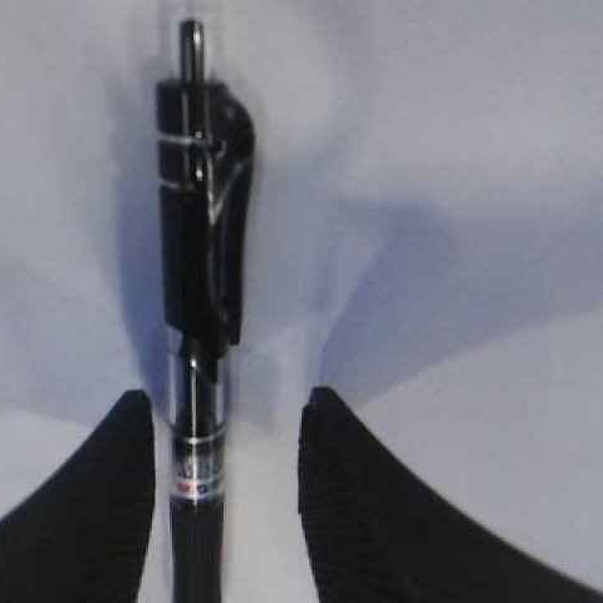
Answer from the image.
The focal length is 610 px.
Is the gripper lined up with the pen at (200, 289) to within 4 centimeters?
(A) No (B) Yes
(B) Yes

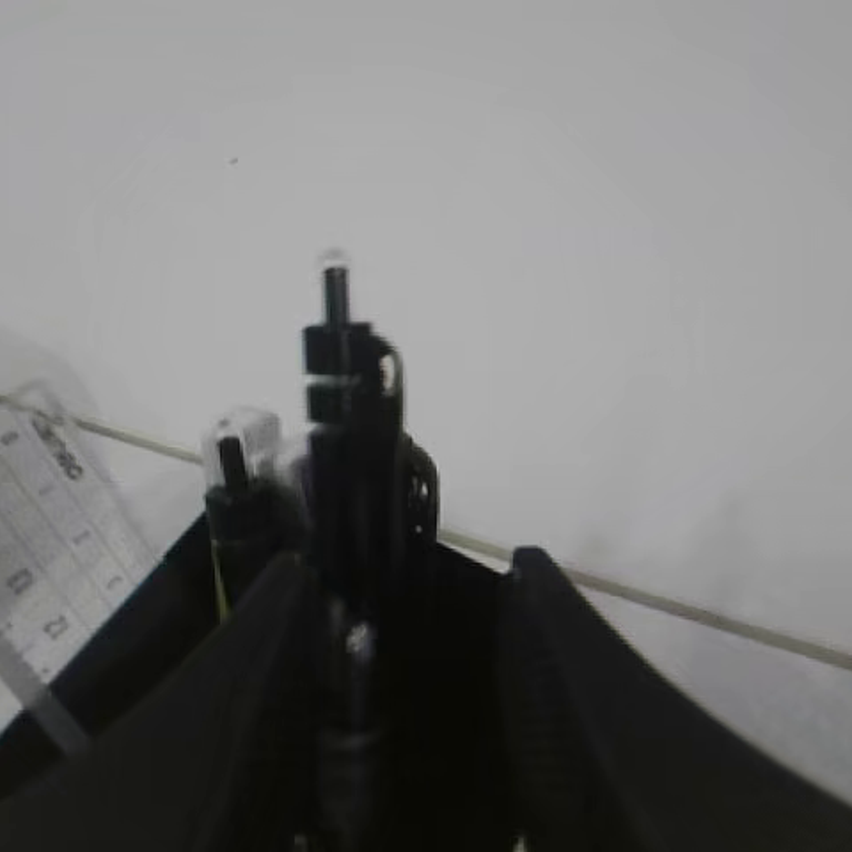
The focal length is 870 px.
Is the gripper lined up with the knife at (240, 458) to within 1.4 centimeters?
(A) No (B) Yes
(A) No

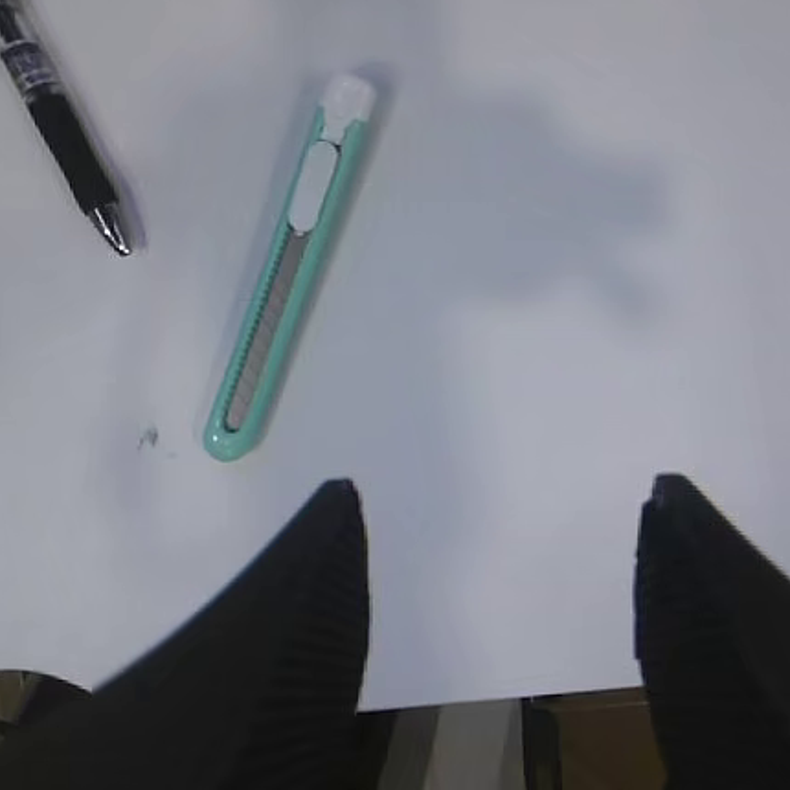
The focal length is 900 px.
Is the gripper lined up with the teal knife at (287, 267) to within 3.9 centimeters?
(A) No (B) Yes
(A) No

